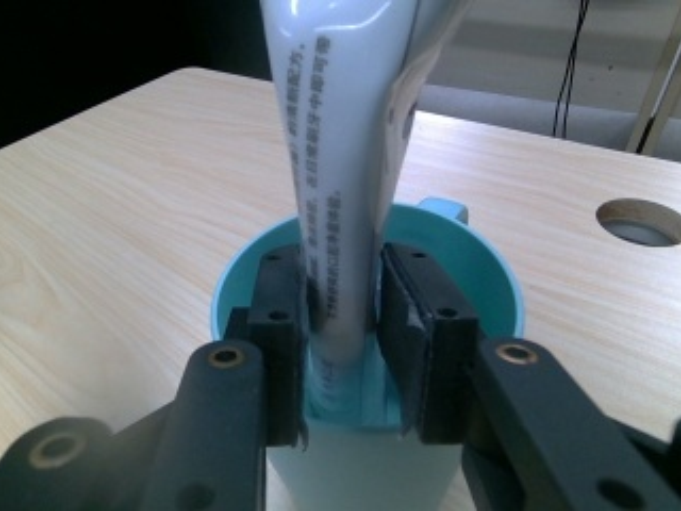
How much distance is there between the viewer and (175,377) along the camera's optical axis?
232mm

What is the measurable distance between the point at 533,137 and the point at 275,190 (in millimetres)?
217

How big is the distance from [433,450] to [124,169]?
1.304 ft

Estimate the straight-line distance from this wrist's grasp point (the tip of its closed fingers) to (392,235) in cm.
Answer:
6.3

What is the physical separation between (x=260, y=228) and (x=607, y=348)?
21.6cm

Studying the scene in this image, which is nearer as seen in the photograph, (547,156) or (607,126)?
(547,156)

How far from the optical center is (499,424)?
63 mm

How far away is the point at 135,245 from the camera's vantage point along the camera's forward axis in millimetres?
320

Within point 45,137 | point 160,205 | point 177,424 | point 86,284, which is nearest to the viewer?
point 177,424

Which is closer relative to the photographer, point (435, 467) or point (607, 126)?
point (435, 467)

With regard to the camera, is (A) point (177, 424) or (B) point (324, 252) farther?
(B) point (324, 252)

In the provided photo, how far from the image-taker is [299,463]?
11.4cm

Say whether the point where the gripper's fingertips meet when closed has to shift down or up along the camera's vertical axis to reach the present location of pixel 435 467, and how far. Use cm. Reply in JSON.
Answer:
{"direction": "down", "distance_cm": 4.0}

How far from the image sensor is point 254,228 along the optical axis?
325mm

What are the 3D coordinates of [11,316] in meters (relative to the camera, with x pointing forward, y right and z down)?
(0.274, -0.208, 0.038)

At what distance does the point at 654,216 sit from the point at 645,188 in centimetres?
2.3

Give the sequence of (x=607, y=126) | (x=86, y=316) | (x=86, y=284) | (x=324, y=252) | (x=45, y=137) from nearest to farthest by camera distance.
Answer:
(x=324, y=252) → (x=86, y=316) → (x=86, y=284) → (x=45, y=137) → (x=607, y=126)

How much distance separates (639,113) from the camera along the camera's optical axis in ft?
4.116

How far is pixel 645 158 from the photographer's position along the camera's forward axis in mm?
358

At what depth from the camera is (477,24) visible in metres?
1.305

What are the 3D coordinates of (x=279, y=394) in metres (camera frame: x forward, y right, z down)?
(0.077, -0.010, 0.023)

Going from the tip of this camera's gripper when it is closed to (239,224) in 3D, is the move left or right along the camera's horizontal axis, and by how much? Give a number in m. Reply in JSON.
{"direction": "left", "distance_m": 0.073}

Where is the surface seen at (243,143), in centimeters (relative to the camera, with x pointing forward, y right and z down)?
(42.6, -9.1, -10.4)

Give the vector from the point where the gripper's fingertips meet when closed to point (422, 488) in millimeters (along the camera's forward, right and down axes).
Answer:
(5, 21, 52)

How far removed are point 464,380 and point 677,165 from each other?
1.177 ft

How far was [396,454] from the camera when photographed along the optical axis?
92 mm

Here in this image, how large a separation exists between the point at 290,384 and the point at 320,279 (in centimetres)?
2.1
